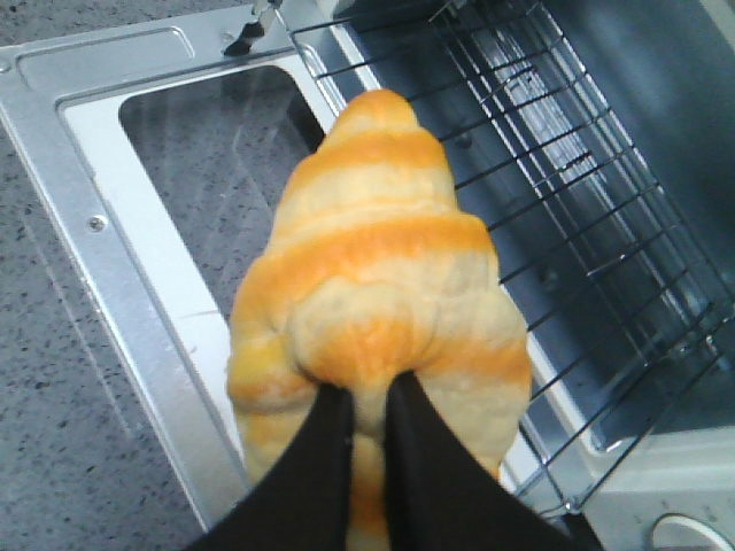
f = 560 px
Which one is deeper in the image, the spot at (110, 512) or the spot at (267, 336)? spot at (110, 512)
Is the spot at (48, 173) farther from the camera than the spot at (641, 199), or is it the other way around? spot at (641, 199)
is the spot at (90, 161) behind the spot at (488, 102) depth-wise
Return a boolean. false
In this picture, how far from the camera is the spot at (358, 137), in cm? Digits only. 14.1
